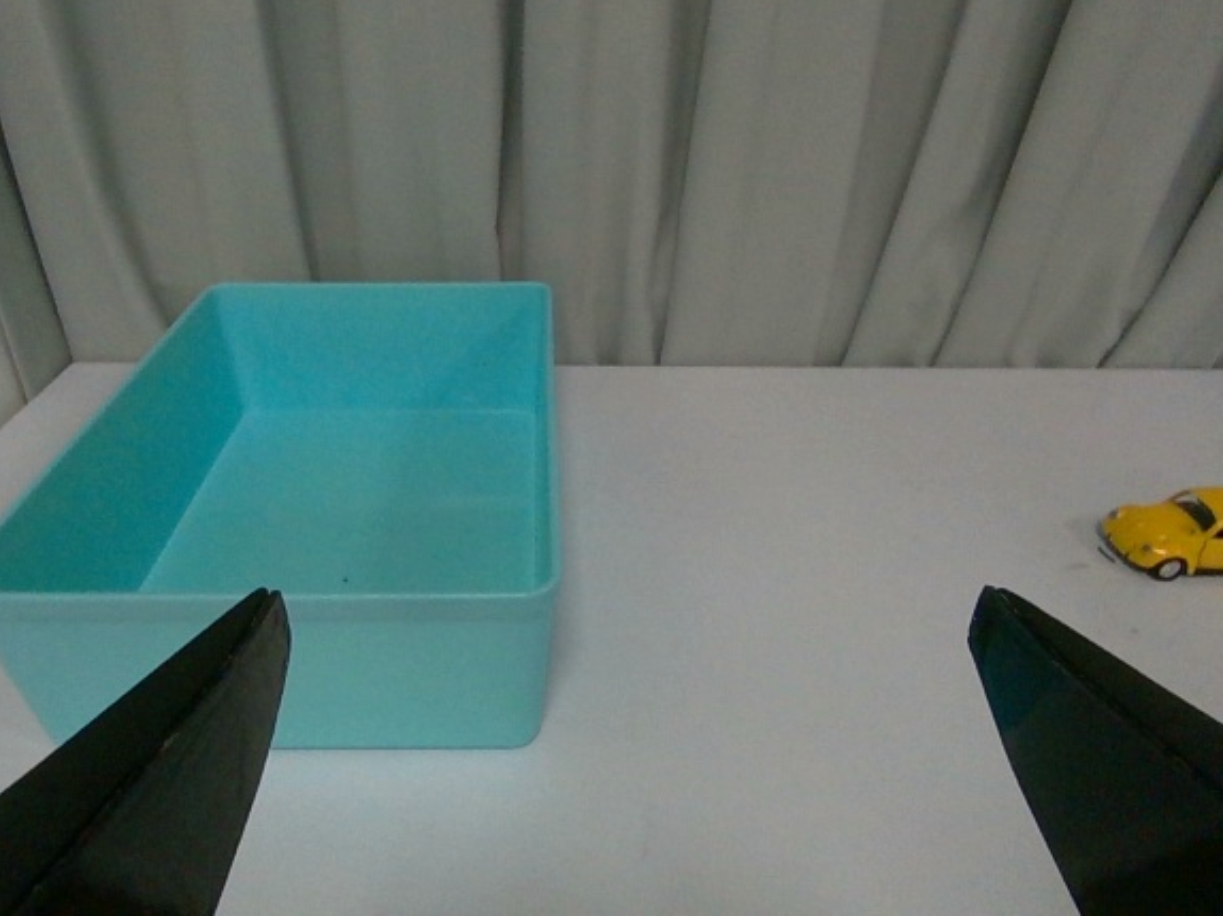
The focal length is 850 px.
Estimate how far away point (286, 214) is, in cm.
59.4
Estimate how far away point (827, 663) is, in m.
0.43
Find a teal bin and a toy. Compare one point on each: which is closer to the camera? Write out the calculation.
Teal bin: pixel (405, 505), depth ≈ 53.2 cm
Toy: pixel (1172, 537), depth ≈ 46.4 cm
Compare the depths: 46.4 < 53.2
Answer: toy
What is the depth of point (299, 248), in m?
0.61
